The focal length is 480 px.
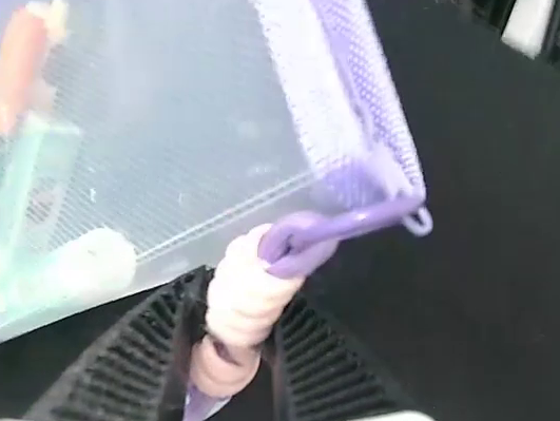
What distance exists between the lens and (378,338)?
0.792 feet

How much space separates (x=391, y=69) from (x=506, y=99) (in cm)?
7.0

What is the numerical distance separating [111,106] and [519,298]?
228mm

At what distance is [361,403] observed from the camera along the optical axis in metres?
0.088

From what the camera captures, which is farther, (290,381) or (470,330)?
(470,330)

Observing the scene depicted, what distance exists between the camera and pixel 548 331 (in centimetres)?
26.2

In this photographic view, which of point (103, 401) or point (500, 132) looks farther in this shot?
point (500, 132)

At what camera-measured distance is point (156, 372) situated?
91mm

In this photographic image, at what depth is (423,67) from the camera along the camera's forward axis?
10.71 inches

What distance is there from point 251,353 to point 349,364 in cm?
3.3

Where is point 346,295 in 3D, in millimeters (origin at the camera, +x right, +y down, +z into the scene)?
(33, 43, 242)

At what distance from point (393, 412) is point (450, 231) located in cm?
18.8

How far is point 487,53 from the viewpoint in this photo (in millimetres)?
281

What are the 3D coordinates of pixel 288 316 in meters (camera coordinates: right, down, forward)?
(0.002, 0.025, 0.113)

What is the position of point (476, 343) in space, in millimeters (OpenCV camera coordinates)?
(101, 69, 252)

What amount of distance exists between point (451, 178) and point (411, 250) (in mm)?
46

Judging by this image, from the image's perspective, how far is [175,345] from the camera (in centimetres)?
10.1

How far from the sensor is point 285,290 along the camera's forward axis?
109 mm

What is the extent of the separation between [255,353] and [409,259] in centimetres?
15.0

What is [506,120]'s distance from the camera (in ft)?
0.910

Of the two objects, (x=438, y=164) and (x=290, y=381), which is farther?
(x=438, y=164)
